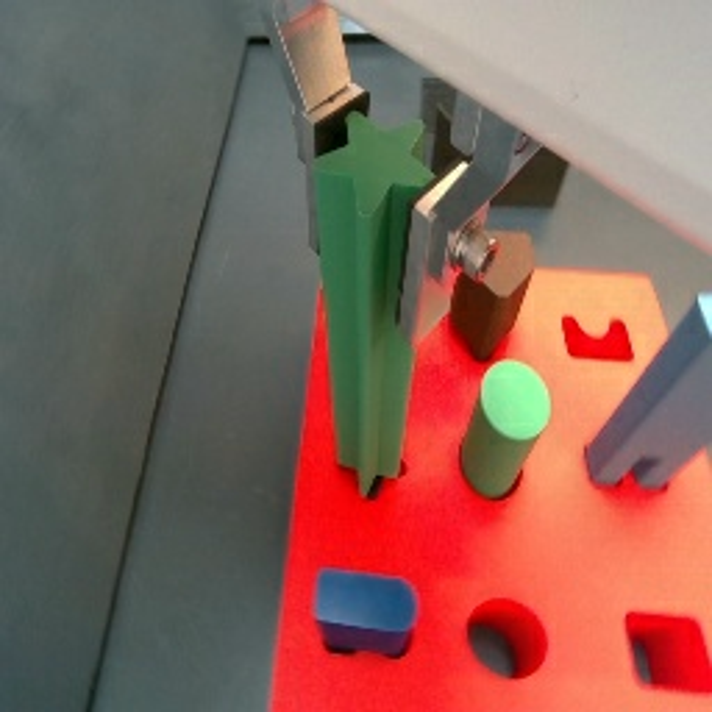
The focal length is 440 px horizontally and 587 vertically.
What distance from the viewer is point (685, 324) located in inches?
6.65

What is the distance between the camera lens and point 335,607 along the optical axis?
16.7 cm

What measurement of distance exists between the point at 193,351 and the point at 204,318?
0.083ft

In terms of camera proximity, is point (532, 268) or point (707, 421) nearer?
point (707, 421)

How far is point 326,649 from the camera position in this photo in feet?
0.688

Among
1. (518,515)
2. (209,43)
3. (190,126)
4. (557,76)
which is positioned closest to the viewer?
(557,76)

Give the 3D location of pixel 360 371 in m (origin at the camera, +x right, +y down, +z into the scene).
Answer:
(0.005, 0.003, 0.166)

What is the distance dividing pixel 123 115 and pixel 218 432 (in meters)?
0.220

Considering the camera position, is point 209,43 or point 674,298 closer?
point 674,298

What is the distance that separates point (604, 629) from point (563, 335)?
132 mm

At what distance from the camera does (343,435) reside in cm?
21.5

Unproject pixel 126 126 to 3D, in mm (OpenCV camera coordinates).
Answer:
(-184, -145, 359)

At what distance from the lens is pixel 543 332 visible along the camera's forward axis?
0.281m

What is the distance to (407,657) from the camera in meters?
0.203

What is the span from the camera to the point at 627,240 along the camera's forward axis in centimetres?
38.3

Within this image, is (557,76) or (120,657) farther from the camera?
(120,657)

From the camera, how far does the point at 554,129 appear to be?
0.067 metres

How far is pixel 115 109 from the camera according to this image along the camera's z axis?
1.166ft

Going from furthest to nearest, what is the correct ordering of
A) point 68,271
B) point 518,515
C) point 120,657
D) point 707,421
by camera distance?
1. point 68,271
2. point 120,657
3. point 518,515
4. point 707,421

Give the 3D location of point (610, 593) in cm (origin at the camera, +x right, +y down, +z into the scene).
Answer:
(13.0, 8.7, 21.3)

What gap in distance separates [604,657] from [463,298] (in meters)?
0.151

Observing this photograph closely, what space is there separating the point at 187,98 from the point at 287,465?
0.299 m

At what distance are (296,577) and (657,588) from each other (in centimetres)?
18.0
